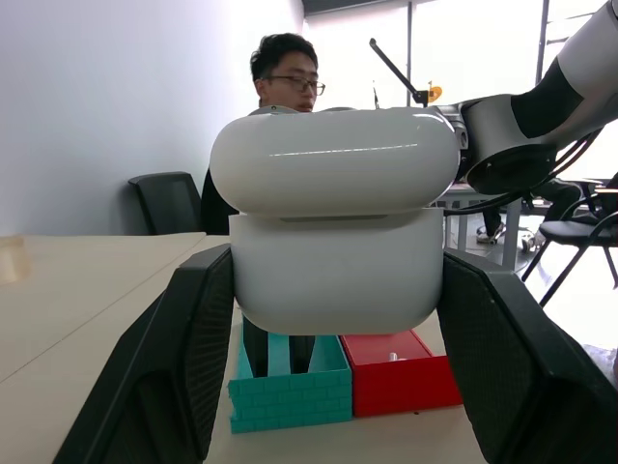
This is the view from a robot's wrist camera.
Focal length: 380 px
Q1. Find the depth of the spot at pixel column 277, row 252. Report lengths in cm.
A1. 8.8 cm

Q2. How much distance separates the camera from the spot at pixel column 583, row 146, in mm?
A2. 335 mm

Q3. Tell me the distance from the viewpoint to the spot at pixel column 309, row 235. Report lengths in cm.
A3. 8.7 cm

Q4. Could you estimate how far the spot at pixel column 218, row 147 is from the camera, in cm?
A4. 8.5 cm

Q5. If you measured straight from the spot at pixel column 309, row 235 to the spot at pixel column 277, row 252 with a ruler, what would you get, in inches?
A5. 0.3 in

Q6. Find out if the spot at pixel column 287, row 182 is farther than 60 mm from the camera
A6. Yes

